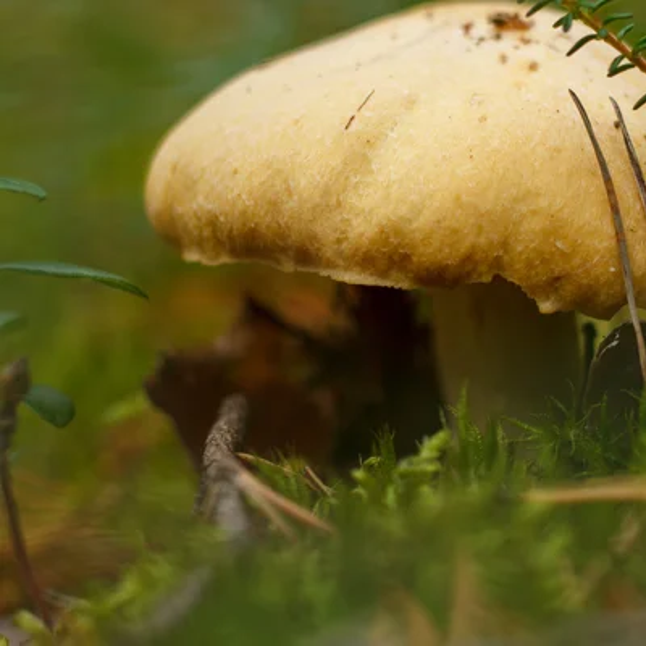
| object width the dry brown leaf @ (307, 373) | 31 mm |
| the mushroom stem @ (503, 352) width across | 20 mm |
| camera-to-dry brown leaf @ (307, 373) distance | 250 mm |
